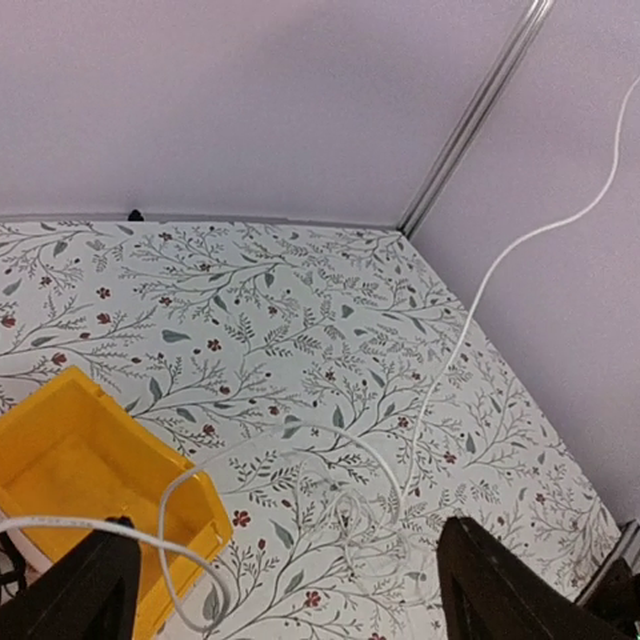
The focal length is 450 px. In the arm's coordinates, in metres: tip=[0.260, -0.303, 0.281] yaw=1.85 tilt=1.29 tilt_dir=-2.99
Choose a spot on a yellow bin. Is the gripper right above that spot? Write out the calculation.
Yellow bin: at (66, 454)
Spot straight below the gripper: (144, 634)
Offset right in the picture ≈ -0.090 m
Offset up in the picture ≈ 0.137 m
Picture right, in the arm's axes = (cos(yaw), sin(yaw)) = (cos(1.85), sin(1.85)) = (-0.276, 0.961)
Picture up, in the arm's axes = (-sin(yaw), cos(yaw)) = (-0.961, -0.276)
Move = offset right × picture right + offset up × picture up = -0.090 × (-0.276, 0.961) + 0.137 × (-0.961, -0.276) = (-0.107, -0.124) m
Target = tip + move = (0.260, -0.303) + (-0.107, -0.124) = (0.153, -0.427) m
Length of the move = √((-0.107)² + (-0.124)²) = 0.164 m
Lined up (within 0.02 m)? 0.164 ≥ 0.02, so no
